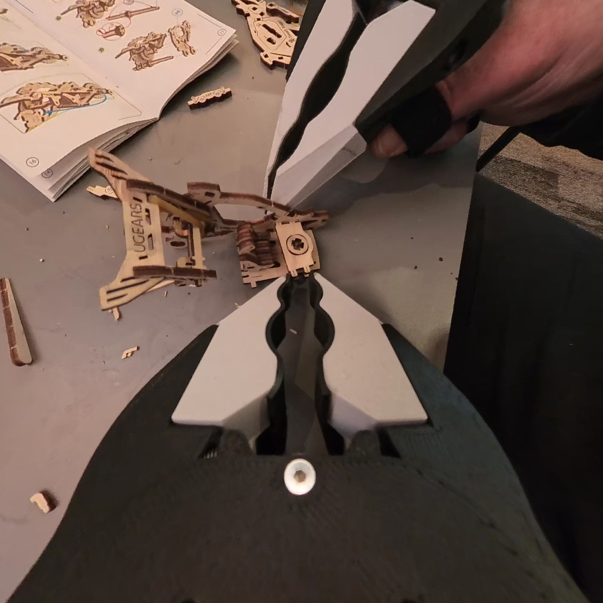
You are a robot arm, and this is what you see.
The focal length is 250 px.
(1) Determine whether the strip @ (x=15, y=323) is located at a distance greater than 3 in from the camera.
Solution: yes
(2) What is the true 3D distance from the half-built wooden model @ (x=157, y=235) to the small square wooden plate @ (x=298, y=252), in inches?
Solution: approx. 2.8 in
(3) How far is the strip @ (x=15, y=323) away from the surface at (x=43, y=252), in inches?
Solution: approx. 1.7 in
